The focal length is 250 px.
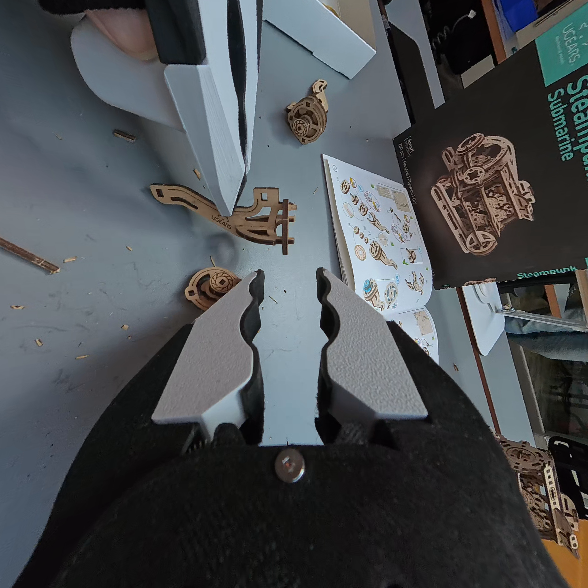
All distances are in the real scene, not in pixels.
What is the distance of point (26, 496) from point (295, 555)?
122 mm

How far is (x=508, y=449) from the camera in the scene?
28.4 cm

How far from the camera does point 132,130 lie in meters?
0.134

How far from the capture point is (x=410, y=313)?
10.80 inches

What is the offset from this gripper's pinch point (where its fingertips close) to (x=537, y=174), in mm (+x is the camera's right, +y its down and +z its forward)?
(220, -94, 68)

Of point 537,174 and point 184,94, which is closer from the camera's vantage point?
point 184,94

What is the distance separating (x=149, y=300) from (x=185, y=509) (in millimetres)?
107

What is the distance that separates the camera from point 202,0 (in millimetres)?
70

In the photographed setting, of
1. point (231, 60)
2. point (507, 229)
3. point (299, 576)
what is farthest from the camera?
point (507, 229)

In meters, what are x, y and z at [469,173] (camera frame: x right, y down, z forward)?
(0.184, -0.127, 0.259)

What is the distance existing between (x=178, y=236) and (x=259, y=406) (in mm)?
113

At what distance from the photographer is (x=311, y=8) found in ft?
0.654

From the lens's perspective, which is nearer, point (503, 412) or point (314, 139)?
point (314, 139)

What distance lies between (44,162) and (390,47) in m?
0.463

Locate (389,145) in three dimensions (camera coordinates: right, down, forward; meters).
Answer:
(0.117, -0.183, 0.304)

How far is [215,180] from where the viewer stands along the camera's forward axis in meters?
0.111

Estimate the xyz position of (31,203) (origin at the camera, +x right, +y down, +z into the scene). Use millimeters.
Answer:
(-113, -39, 106)

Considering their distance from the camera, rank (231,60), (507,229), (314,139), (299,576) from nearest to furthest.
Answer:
(299,576)
(231,60)
(314,139)
(507,229)

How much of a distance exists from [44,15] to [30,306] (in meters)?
0.139

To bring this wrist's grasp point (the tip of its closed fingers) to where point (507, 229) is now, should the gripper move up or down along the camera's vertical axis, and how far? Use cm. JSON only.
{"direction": "up", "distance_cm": 5.1}

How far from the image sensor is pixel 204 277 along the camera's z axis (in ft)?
0.461

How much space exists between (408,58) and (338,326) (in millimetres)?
494

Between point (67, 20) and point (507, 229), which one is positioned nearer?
point (67, 20)

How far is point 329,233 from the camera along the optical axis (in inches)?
8.58

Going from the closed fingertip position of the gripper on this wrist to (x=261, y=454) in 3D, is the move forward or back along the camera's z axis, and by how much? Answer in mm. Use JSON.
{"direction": "back", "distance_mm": 101}

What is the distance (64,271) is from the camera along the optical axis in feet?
0.360

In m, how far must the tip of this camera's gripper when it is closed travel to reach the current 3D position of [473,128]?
0.256
